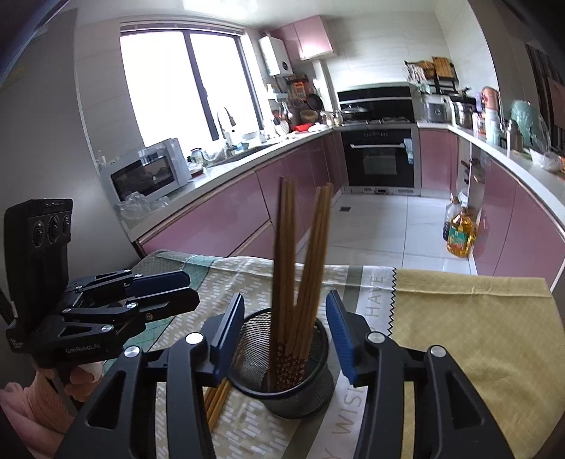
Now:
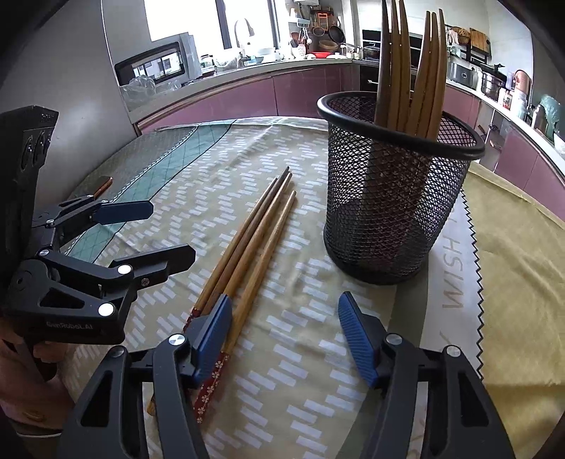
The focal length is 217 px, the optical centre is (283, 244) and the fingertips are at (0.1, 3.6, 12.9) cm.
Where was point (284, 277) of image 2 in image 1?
[235, 411]
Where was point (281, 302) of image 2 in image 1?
[233, 425]
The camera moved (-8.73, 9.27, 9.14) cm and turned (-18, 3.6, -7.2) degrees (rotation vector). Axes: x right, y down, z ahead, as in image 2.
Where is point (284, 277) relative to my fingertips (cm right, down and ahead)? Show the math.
Match in image 1: (235, 411)
Lens distortion: too large to triangulate
Depth ≈ 14.0 cm
Right of the camera = (x − centre x) × depth / focal length = (284 − 283) × 14.0 / 217 = 0.1 cm
Down from the camera = (y − centre y) × depth / focal length = (277 − 244) × 14.0 / 217 = 2.1 cm
From the fingertips = (right, down, depth) − fingertips = (0.1, 2.1, 14.0) − (0.1, 3.6, 12.9) = (0.0, -1.5, 1.1) cm
If I closed now, would that point be between the fingertips? maybe
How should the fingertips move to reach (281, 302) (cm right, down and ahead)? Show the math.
Match in image 1: (233, 425)
Lens distortion: too large to triangulate
Depth ≈ 12.9 cm
Right of the camera = (x − centre x) × depth / focal length = (281 − 283) × 12.9 / 217 = -0.1 cm
Down from the camera = (y − centre y) × depth / focal length = (302 − 244) × 12.9 / 217 = 3.4 cm
From the fingertips = (right, down, depth) − fingertips = (-0.1, 3.4, 12.9) − (0.1, 3.6, 12.9) = (-0.2, -0.2, 0.0) cm
If I closed now, would that point be between the fingertips? yes
